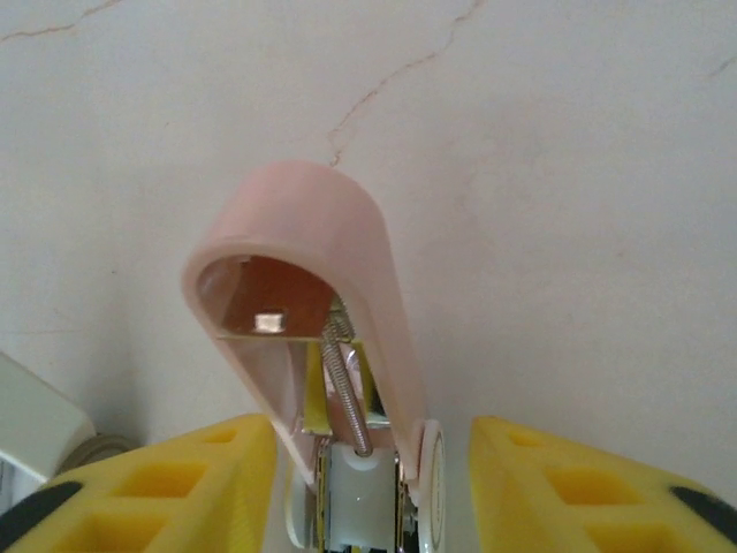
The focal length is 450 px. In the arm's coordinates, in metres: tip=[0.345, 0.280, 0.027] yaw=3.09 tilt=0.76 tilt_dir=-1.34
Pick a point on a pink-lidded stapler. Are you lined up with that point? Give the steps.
Pink-lidded stapler: at (293, 287)
Where the gripper would land if it went straight down: (372, 438)
Gap right in the picture ≈ 0.003 m
Gap up in the picture ≈ 0.021 m
Picture right, in the arm's axes = (cos(yaw), sin(yaw)) = (cos(3.09), sin(3.09)) = (-0.999, 0.052)
Picture up, in the arm's axes = (-sin(yaw), cos(yaw)) = (-0.052, -0.999)
Move = gap right × picture right + gap up × picture up = 0.003 × (-0.999, 0.052) + 0.021 × (-0.052, -0.999) = (-0.004, -0.021) m
Target = tip + move = (0.345, 0.280) + (-0.004, -0.021) = (0.341, 0.259) m
Length of the move = √((-0.004)² + (-0.021)²) = 0.021 m
Lined up (within 0.02 m)? 0.021 ≥ 0.02, so no
